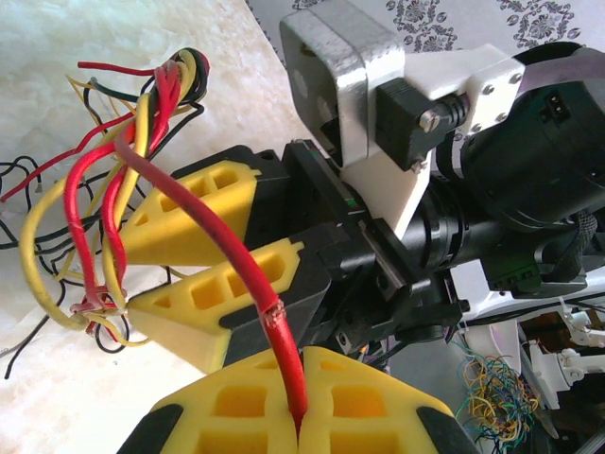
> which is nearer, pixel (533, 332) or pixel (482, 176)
pixel (482, 176)
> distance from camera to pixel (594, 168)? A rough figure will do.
13 centimeters
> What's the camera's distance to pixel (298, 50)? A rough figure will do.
12 centimeters
